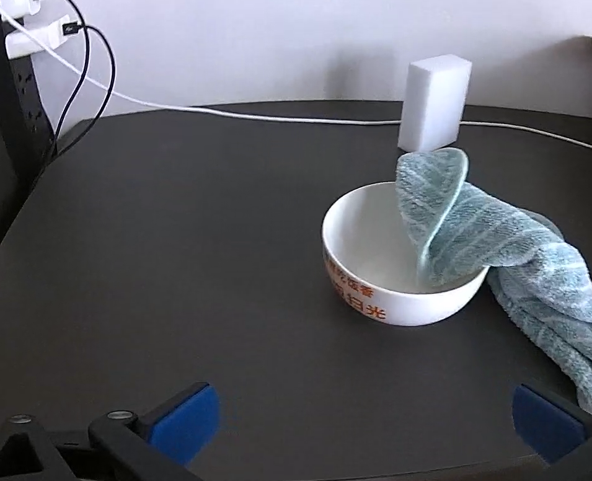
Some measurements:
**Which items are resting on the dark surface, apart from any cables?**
A bowl, a towel and a white block

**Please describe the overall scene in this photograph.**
A dark tabletop stands against a pale wall, with a white bowl bearing orange-red characters and a light blue towel draped partly into it. A white block stands upright behind them, and a white cable runs along the back of the table. Two gripper fingers with blue pads are visible at the bottom of the view.

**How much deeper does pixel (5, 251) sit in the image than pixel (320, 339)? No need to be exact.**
By about 3 inches.

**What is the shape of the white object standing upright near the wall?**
A rectangular block

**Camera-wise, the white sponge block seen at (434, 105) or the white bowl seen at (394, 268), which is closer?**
The white bowl, I think.

